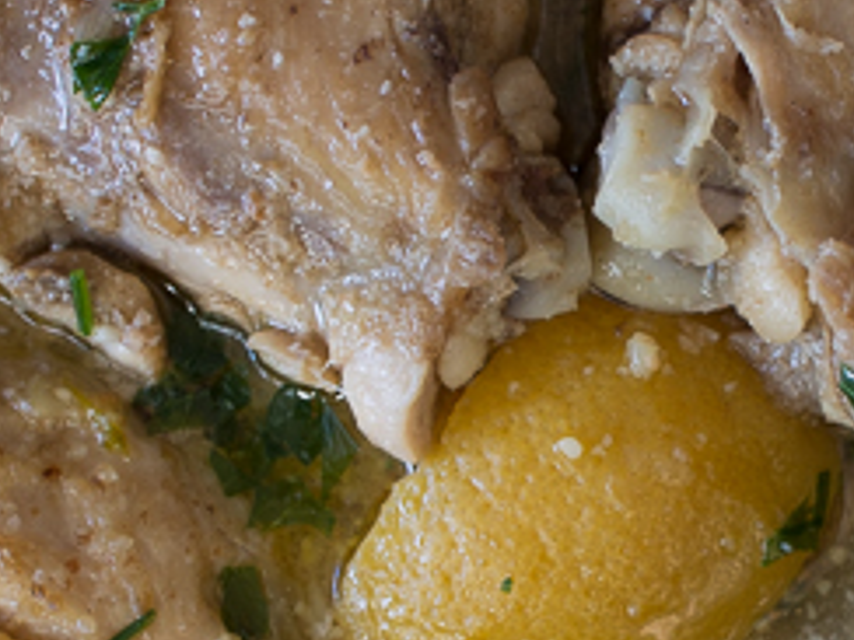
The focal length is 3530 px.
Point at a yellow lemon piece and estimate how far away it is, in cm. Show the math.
Position in the image: (593, 515)
Opposite edges: (351, 634), (803, 417)
Apparent size = √((803 − 351)² + (634 − 417)²) = 501 px
Actual size ≈ 6.3 cm
Depth = focal length × actual size ÷ apparent size = 3530 × 6.3 ÷ 501 = 44.4 cm
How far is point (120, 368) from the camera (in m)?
0.45
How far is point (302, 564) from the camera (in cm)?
45.8
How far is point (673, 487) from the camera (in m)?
0.44
